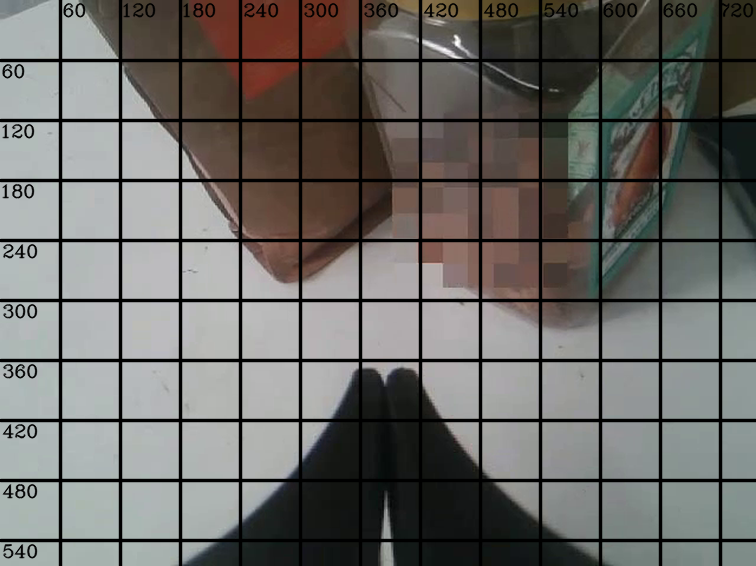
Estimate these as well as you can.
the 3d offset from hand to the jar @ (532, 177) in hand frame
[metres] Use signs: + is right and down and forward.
+0.046, -0.032, +0.074

